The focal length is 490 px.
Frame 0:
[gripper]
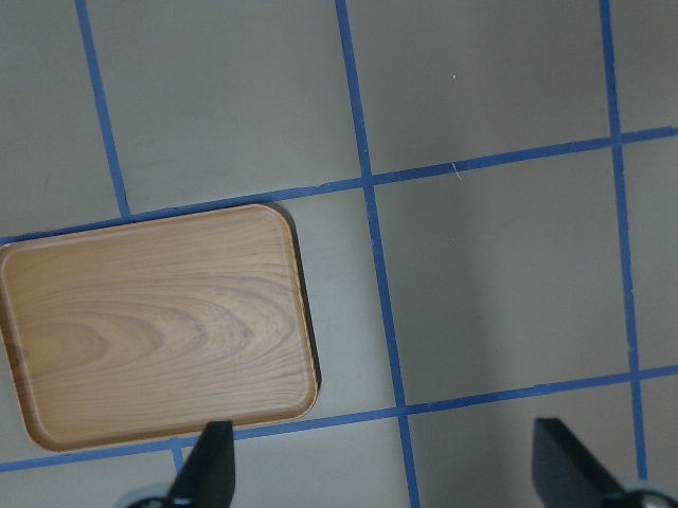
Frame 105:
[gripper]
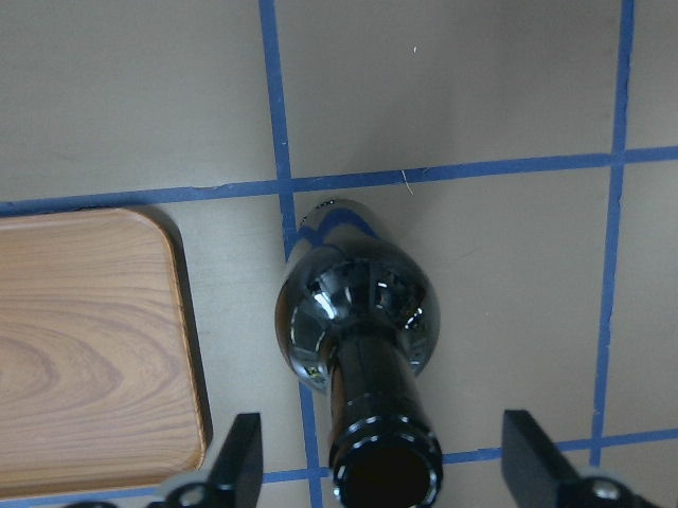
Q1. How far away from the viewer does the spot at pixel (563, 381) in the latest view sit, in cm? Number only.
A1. 39.9

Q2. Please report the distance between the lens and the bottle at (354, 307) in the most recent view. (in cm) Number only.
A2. 18.9

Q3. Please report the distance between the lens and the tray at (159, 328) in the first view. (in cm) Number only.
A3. 49.8

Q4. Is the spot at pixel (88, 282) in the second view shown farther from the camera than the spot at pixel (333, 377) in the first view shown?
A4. No

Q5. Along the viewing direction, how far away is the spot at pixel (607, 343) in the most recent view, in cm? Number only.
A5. 39.2

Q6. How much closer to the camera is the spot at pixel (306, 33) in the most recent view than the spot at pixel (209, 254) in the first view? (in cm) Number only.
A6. 16.7

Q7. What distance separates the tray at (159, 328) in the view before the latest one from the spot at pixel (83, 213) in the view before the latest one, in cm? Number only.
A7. 13.7

